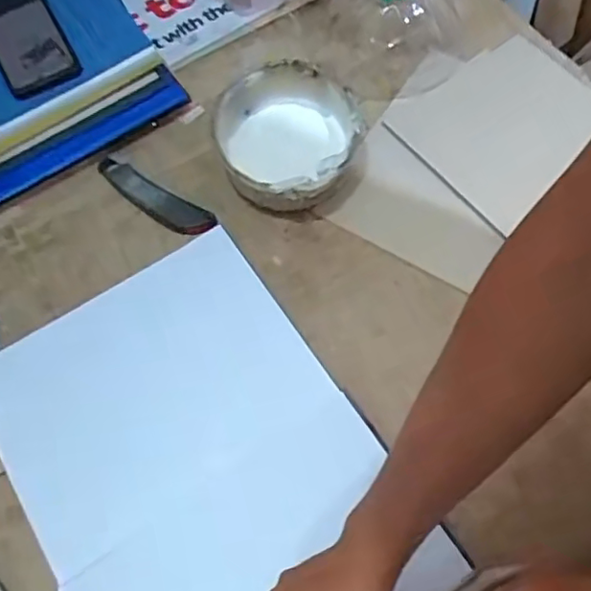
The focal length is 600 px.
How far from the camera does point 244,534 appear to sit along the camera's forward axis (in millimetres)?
509

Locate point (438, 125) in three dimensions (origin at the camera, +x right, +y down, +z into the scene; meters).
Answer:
(0.166, -0.198, 0.699)

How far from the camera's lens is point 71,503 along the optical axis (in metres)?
0.503

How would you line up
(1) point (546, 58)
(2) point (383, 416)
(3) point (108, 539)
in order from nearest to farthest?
(3) point (108, 539) → (2) point (383, 416) → (1) point (546, 58)

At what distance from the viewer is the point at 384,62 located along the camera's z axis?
72.8 centimetres

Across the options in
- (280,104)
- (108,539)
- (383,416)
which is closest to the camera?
(108,539)

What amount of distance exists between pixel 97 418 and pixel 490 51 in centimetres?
58.2

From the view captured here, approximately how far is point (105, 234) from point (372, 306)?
0.933 ft

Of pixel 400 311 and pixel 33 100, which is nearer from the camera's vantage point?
pixel 400 311

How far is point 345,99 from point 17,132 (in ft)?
1.126

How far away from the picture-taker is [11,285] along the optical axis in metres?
0.603

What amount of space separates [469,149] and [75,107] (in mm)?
451

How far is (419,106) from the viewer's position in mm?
682

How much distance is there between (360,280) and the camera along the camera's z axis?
23.57 inches

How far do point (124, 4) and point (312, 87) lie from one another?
290 millimetres

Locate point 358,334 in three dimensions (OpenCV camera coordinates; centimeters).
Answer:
(6.0, 3.7, 56.9)

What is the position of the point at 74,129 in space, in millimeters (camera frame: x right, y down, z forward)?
(-236, -177, 647)

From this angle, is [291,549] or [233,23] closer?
[291,549]

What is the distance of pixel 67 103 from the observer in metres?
0.648

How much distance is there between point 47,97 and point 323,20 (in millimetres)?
326

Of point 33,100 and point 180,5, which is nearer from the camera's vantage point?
point 33,100

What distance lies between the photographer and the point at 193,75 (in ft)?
2.315

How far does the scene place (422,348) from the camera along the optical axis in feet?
1.843
